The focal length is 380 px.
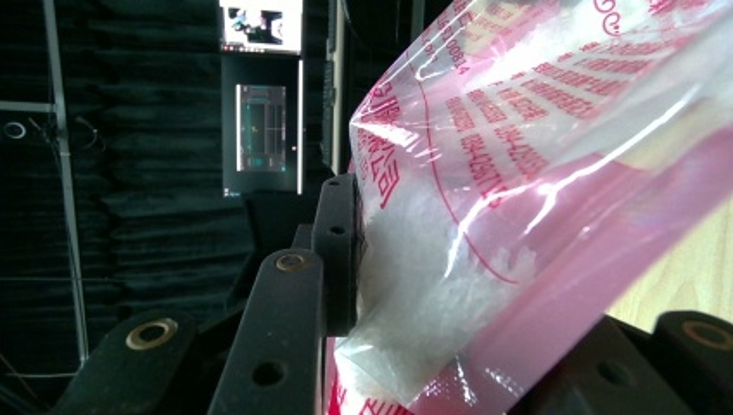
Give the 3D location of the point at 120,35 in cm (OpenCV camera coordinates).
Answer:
(-118.3, -82.9, 178.8)

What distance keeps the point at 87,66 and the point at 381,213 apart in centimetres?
228.4

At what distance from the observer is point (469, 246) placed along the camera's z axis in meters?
0.07

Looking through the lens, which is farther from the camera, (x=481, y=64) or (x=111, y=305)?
(x=111, y=305)

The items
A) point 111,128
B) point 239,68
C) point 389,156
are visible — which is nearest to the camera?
point 389,156

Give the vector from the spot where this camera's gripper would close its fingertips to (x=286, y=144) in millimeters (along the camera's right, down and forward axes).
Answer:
(-360, -277, 1555)

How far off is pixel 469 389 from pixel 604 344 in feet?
0.08

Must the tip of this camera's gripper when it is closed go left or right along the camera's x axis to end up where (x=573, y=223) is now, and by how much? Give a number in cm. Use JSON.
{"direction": "right", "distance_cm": 2.8}

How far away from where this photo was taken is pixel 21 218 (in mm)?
1923

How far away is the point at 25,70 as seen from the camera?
1.79m

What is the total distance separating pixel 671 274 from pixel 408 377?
0.23m

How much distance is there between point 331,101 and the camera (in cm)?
141.6

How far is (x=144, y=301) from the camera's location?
2.04 metres

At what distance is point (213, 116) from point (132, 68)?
1.440ft

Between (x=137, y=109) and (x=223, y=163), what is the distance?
24.21 inches

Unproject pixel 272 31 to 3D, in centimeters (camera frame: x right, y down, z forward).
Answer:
(-40.2, -75.1, 159.5)

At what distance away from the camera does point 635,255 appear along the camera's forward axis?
5.4 centimetres

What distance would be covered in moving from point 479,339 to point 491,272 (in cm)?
1.2

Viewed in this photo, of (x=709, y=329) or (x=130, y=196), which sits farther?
(x=130, y=196)

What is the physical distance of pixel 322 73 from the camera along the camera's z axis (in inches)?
65.68

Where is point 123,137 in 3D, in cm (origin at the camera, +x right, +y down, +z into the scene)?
(-121.9, -35.4, 187.1)

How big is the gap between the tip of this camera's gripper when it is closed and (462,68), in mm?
46

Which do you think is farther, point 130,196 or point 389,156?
point 130,196

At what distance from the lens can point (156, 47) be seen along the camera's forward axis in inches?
71.10

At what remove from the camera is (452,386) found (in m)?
0.07

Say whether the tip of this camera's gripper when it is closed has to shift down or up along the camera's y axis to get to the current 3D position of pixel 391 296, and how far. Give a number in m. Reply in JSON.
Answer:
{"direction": "down", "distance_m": 0.024}

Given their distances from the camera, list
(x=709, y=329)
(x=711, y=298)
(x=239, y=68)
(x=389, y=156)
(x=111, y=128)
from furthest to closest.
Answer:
(x=111, y=128) → (x=239, y=68) → (x=711, y=298) → (x=389, y=156) → (x=709, y=329)
